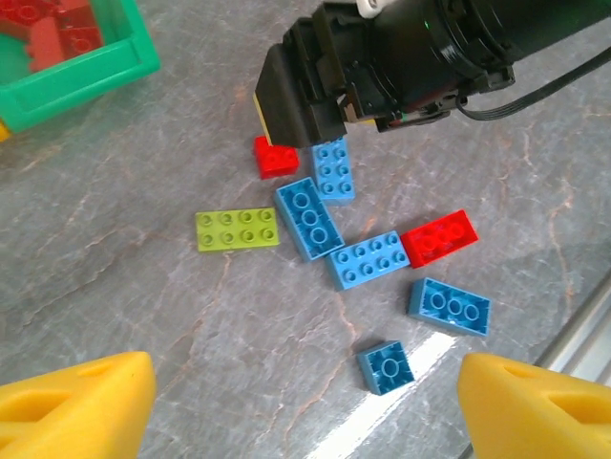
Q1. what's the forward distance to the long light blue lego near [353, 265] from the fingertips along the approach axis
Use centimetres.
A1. The along-axis distance from the fingertips to the long light blue lego near [353, 265] works out to 19.4 cm.

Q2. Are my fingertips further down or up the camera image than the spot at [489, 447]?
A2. In the camera image, the fingertips appear further up.

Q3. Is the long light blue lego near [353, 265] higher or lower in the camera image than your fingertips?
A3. In the camera image, the long light blue lego near [353, 265] appears higher than the fingertips.

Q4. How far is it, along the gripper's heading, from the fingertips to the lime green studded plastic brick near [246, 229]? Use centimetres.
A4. The forward distance from the fingertips along the tool axis to the lime green studded plastic brick near [246, 229] is 20.4 cm.

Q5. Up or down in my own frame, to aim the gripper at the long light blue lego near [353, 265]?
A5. In gripper coordinates, pointing straight at the long light blue lego near [353, 265] requires the gripper to move down.

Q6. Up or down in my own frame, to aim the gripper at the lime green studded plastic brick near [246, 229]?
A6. To aim directly at the lime green studded plastic brick near [246, 229], the end effector must shift, in its own frame, down.

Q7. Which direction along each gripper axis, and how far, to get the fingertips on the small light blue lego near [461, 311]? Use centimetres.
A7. In the end effector's frame, the offset from the fingertips to the small light blue lego near [461, 311] is 13.1 cm to the right, 12.7 cm down and 18.7 cm forward.

